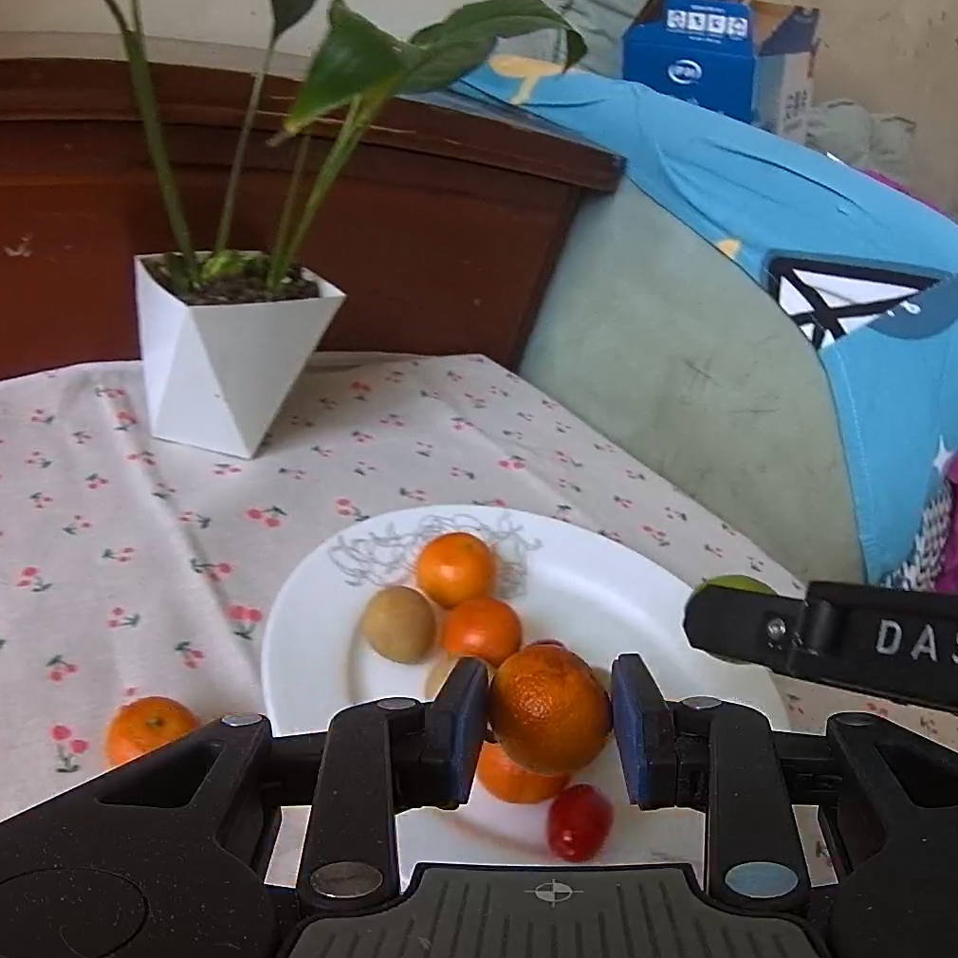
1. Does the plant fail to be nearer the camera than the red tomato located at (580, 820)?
Yes
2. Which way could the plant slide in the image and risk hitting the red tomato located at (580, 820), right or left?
Right
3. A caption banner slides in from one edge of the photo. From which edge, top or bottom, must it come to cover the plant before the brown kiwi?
Top
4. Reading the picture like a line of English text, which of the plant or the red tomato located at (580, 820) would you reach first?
The plant
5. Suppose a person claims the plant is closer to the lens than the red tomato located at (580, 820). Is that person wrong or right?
Wrong
